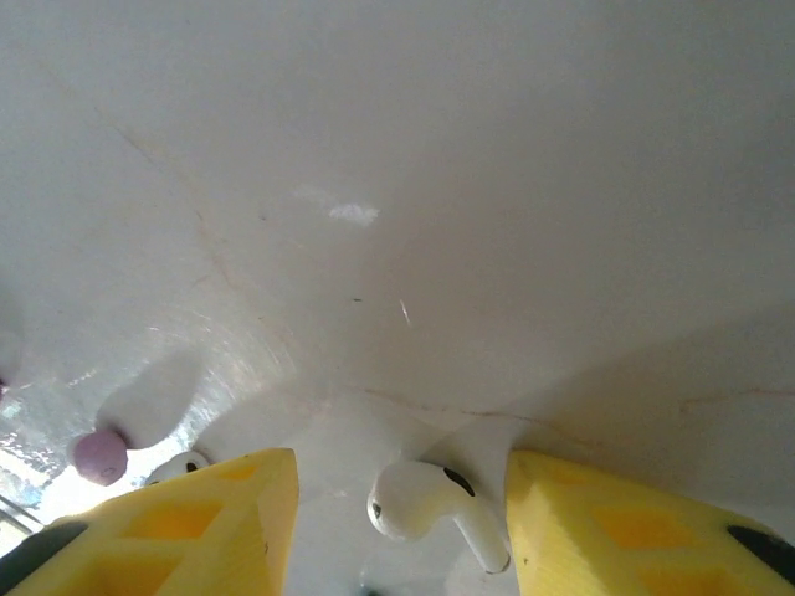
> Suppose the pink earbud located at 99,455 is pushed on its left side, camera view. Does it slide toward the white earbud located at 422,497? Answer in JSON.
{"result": "yes"}
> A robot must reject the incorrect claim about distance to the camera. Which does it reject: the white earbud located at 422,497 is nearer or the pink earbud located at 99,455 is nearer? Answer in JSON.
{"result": "the pink earbud is nearer"}
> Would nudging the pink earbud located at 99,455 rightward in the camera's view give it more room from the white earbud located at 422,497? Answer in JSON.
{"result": "no"}
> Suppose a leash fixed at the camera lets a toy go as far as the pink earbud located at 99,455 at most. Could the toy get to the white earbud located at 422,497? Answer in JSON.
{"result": "yes"}
